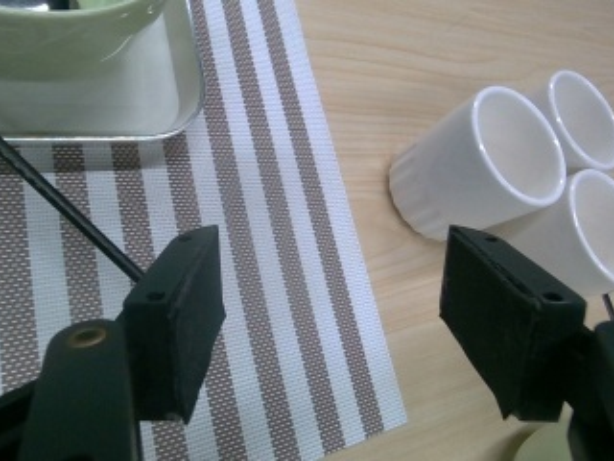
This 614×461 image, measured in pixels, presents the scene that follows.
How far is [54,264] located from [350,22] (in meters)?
0.231

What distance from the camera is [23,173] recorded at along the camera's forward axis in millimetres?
139

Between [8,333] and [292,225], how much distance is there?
0.411 ft

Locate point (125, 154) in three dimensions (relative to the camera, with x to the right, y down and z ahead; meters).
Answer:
(-0.080, -0.034, 0.181)

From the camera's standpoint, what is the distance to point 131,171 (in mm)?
180

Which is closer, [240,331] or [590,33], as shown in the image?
[240,331]

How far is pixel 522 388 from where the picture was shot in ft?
0.246

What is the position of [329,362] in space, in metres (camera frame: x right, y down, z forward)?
(0.010, 0.062, 0.197)

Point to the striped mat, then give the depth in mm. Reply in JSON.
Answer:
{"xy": [269, 193], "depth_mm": 209}

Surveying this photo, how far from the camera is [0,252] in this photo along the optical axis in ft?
0.488

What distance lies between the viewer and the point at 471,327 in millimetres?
92

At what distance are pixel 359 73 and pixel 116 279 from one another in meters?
0.191

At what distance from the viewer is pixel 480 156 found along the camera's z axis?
0.186 m

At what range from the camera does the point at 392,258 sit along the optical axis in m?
0.232

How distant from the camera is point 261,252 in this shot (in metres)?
0.197

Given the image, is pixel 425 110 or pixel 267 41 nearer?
pixel 267 41

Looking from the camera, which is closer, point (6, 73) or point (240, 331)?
point (6, 73)

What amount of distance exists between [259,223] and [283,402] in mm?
82
